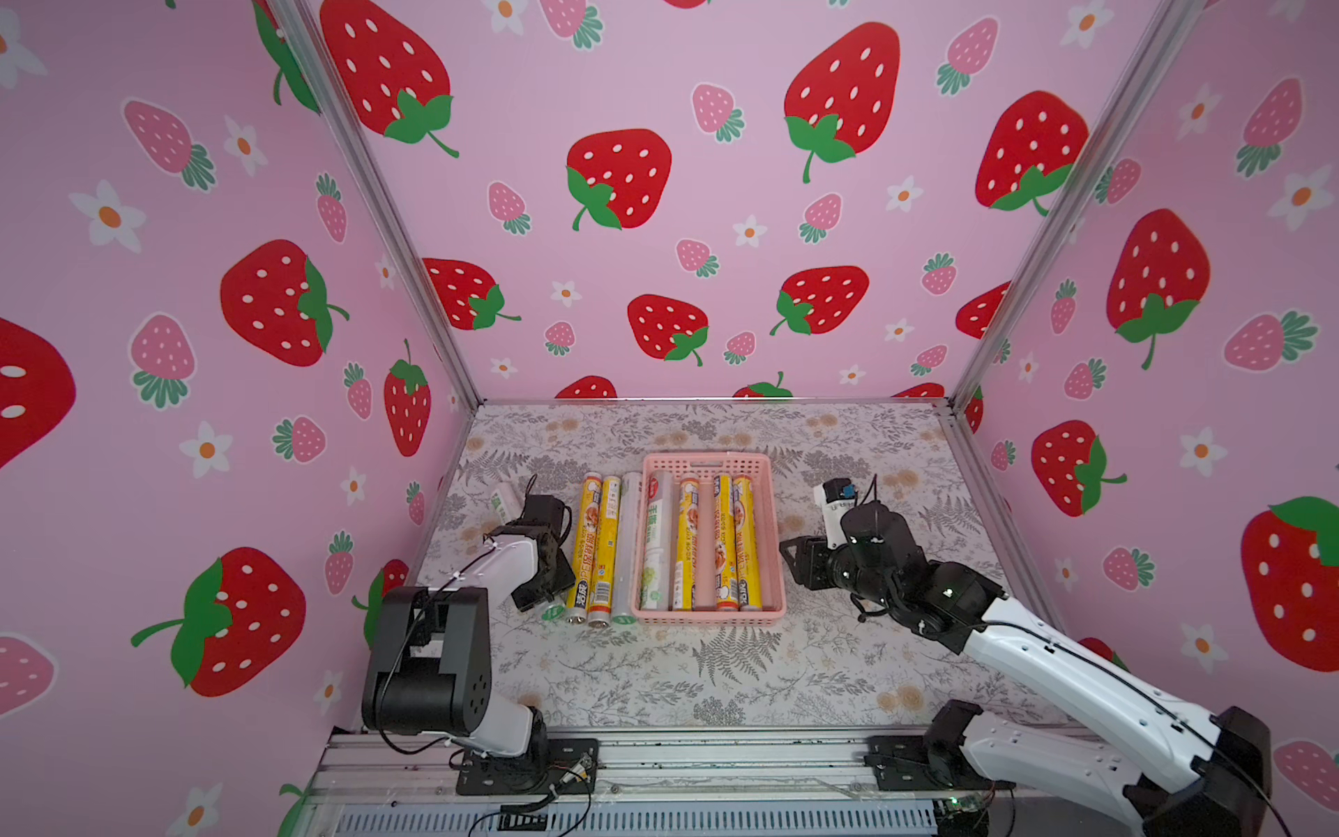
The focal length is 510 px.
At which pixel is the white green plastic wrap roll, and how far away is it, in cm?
(660, 517), 98.1 cm
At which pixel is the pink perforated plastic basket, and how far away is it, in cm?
(761, 465), 103.1 cm
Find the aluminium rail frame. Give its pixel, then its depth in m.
(362, 784), 0.740 m
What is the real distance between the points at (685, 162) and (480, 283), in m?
0.47
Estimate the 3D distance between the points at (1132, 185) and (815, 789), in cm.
103.6
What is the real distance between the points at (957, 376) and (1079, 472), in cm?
40.3
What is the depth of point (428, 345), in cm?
109.0
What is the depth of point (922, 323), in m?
1.11
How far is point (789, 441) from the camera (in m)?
1.17
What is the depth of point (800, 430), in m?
1.19
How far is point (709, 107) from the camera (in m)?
0.80
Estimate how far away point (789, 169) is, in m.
0.87
